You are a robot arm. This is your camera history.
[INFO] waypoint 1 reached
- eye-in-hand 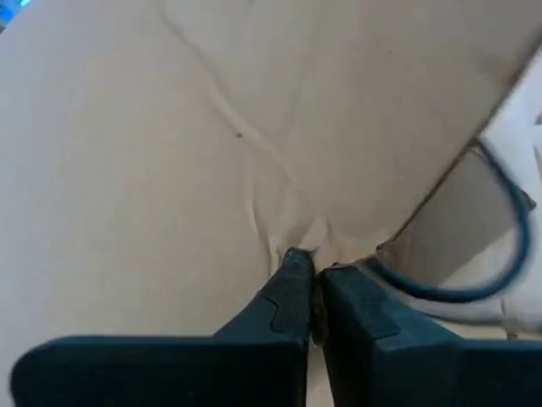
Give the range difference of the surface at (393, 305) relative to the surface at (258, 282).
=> Roughly -101 mm.
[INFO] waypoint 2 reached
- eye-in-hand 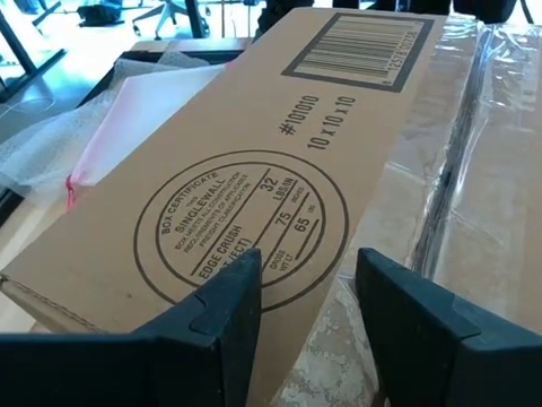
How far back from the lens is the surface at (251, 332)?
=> Roughly 90 mm.
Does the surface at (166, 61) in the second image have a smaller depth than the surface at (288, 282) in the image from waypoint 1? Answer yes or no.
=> No.
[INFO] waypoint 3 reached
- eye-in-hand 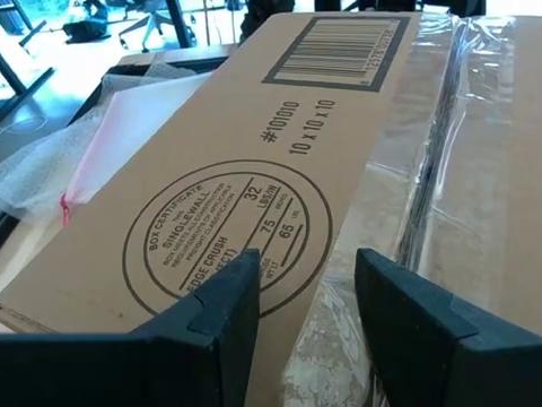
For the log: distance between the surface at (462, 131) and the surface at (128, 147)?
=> Roughly 583 mm.
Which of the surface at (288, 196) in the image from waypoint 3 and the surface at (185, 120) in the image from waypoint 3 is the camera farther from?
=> The surface at (185, 120) in the image from waypoint 3.
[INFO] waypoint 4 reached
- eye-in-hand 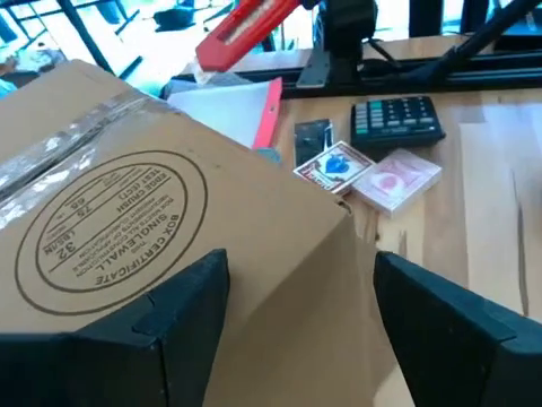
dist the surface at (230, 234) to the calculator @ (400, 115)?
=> Roughly 478 mm.
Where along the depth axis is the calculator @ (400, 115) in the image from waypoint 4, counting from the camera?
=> Roughly 531 mm.
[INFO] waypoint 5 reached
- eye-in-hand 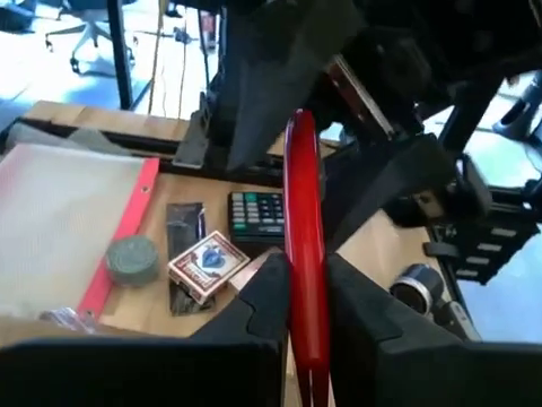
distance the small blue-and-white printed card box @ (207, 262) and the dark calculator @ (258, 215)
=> Roughly 114 mm.
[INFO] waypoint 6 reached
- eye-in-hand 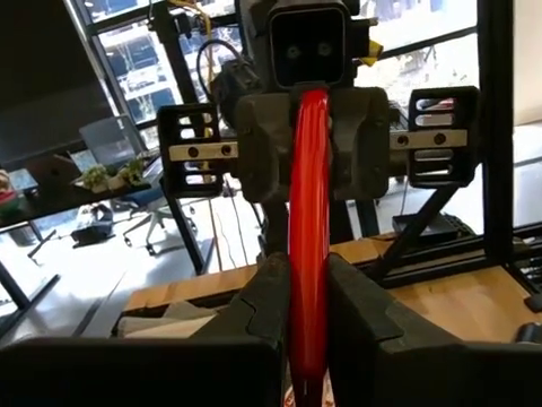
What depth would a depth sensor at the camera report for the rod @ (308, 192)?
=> Roughly 103 mm.
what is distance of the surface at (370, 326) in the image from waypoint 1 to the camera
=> Roughly 63 mm.
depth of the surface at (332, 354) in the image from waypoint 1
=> Roughly 72 mm.
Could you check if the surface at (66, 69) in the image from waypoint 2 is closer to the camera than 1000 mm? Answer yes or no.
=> No.
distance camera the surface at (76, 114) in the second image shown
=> Roughly 661 mm.
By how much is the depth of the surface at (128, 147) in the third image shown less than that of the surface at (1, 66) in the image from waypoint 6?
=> 2177 mm.
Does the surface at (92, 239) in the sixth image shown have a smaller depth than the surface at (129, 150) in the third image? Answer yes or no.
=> No.
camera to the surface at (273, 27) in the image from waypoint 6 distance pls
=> Roughly 201 mm.
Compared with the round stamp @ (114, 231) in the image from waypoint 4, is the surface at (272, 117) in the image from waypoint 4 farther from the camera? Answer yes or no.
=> Yes.
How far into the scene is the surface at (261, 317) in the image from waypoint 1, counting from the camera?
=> Roughly 66 mm.
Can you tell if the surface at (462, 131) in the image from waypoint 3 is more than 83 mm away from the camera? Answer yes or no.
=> Yes.
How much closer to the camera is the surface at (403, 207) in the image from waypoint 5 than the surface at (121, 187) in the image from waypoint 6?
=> 1630 mm.
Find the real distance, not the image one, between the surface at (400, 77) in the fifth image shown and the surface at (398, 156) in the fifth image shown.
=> Roughly 39 mm.
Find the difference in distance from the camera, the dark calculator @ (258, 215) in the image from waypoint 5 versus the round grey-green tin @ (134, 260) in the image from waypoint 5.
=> Roughly 99 mm.
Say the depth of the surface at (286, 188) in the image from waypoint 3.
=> Roughly 150 mm.
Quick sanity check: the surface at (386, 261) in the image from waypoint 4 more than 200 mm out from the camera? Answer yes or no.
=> No.
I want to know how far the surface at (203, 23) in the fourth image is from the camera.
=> Roughly 3131 mm.
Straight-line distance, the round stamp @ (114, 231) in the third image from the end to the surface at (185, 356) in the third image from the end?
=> Roughly 74 mm.
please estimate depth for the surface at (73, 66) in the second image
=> Roughly 2711 mm.
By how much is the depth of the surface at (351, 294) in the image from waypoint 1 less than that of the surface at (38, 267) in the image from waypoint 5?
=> 387 mm.
